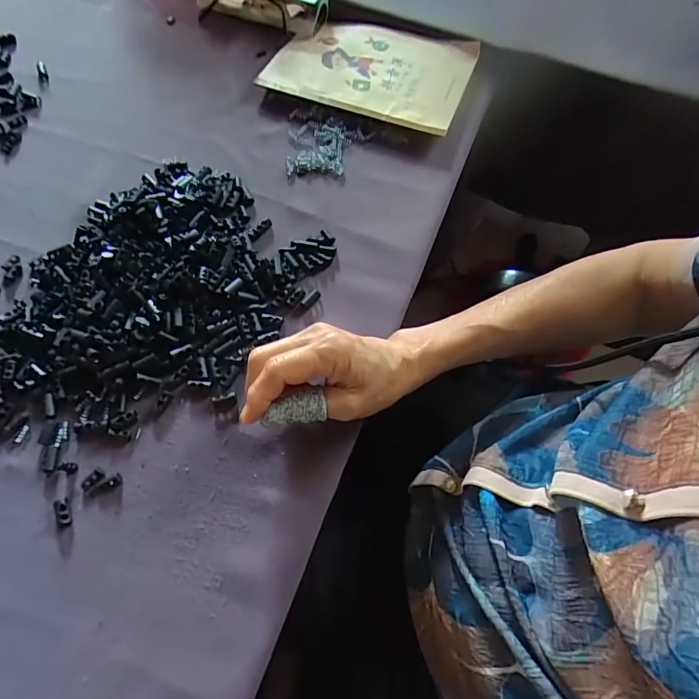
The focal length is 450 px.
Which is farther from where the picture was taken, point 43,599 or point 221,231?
point 221,231

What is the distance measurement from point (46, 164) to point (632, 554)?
1.880 ft

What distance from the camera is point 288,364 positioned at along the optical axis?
27.7 cm

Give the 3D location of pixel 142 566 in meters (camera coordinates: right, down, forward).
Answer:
(-0.140, 0.147, 0.305)

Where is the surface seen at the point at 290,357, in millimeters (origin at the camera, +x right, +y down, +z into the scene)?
(-37, 5, 278)

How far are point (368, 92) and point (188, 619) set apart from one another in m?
0.498

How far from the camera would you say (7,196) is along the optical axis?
0.433m

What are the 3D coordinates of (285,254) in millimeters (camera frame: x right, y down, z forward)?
(-57, -84, 400)

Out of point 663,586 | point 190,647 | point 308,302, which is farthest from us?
point 308,302

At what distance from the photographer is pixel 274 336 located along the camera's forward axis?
1.209 ft

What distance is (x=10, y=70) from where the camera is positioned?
50.1 centimetres

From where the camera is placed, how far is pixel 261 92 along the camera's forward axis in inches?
19.02

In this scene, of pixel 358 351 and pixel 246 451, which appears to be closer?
pixel 358 351

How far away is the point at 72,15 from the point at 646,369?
0.721 metres

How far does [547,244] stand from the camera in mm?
789

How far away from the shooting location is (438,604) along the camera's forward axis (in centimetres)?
31.5

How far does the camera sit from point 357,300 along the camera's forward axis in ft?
1.304

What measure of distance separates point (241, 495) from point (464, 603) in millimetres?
166

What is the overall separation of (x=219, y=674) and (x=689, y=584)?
10.43 inches

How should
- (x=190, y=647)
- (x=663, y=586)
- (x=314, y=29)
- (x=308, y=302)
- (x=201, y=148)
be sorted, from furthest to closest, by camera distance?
(x=314, y=29) → (x=201, y=148) → (x=308, y=302) → (x=190, y=647) → (x=663, y=586)

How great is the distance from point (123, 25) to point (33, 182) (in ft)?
0.799

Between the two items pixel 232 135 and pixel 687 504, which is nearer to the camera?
pixel 687 504

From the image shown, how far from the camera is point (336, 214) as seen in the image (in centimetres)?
42.1
